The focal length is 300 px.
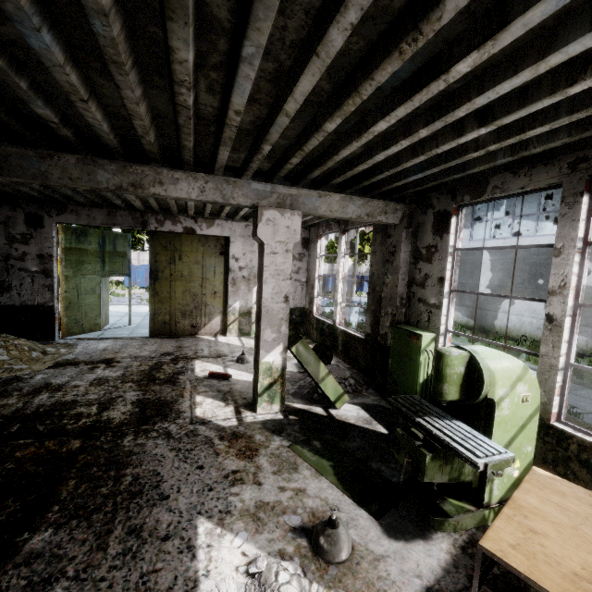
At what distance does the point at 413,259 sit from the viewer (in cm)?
641

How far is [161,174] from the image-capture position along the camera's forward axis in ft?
15.6

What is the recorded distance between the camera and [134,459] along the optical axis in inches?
168

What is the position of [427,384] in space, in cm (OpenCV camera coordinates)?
(259, 174, 582)

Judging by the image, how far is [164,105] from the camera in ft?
11.4

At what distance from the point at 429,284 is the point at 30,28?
20.4ft

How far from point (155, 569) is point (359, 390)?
17.0ft

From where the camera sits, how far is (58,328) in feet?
32.8

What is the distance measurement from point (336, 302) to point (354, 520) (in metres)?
6.87

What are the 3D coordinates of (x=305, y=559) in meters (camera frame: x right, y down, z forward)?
(0.10, 2.62, 2.95)

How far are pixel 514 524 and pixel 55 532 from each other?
4.43 meters

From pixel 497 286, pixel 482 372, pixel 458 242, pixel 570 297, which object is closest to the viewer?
pixel 482 372

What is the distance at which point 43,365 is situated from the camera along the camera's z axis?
24.9 ft

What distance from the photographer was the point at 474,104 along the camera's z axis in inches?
111

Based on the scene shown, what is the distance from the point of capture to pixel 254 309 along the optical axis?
39.0 ft

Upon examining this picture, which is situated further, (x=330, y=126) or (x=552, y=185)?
(x=552, y=185)

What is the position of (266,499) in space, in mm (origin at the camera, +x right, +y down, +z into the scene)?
(-360, 2522, 3660)

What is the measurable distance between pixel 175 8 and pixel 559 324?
513 cm

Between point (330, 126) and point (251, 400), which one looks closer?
point (330, 126)

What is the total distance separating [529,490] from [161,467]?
4.38 metres

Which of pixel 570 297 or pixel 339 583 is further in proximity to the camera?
pixel 570 297

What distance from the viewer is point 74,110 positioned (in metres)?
3.69

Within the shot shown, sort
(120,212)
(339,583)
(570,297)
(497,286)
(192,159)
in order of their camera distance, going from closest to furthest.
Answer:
(339,583) < (570,297) < (192,159) < (120,212) < (497,286)
